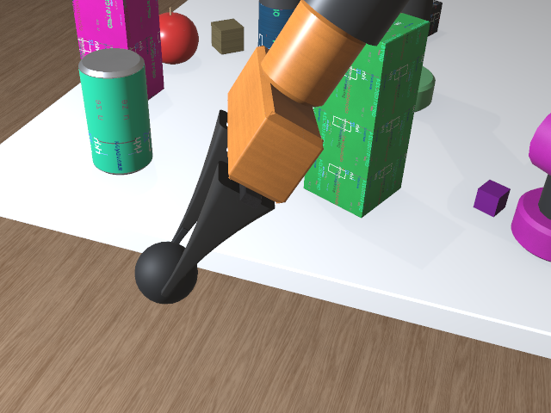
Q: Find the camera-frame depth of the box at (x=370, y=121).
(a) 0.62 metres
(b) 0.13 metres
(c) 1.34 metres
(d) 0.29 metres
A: a
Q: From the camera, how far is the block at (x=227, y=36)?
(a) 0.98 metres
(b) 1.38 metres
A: a
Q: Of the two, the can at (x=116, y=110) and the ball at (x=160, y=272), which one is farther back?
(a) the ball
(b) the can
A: b
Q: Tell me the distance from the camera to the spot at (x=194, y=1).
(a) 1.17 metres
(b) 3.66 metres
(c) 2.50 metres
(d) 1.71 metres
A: a
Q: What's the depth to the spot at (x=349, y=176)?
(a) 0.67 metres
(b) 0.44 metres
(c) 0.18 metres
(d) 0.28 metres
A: a
